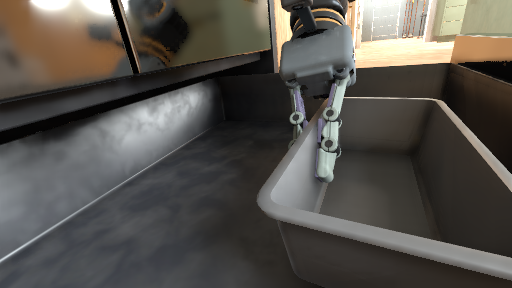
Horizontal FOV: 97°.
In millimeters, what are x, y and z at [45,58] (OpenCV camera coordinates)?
(-139, -56, 150)

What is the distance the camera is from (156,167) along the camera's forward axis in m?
0.41

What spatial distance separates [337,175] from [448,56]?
2.64 m

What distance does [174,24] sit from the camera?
0.820 feet

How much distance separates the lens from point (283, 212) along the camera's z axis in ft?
0.38

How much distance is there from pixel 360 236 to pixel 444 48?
12.071 ft

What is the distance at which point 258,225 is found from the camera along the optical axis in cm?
25.0

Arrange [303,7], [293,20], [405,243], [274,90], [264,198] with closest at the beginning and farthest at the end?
[405,243]
[264,198]
[303,7]
[293,20]
[274,90]

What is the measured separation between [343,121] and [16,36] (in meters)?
0.32

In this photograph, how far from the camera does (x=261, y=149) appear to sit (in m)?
0.43

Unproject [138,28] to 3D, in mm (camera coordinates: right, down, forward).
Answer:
(-108, -107, 210)

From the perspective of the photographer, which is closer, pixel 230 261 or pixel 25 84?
pixel 25 84

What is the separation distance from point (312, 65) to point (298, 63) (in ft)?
0.05

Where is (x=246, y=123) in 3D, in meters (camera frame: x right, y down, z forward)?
(-0.024, -0.052, 0.579)

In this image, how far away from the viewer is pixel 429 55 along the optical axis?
91.32 inches

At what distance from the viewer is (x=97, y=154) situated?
1.063 feet

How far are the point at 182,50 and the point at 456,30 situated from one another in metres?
4.70

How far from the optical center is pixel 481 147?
0.16 meters

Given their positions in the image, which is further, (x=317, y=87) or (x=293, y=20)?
(x=293, y=20)

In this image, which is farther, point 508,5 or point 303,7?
point 508,5

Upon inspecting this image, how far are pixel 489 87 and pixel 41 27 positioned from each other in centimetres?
42.8

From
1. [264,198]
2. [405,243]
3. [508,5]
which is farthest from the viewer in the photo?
[508,5]

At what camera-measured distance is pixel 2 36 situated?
0.13 meters
